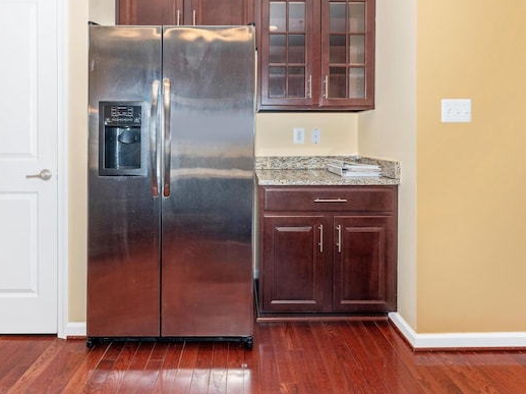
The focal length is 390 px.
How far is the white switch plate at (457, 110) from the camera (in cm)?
210.2
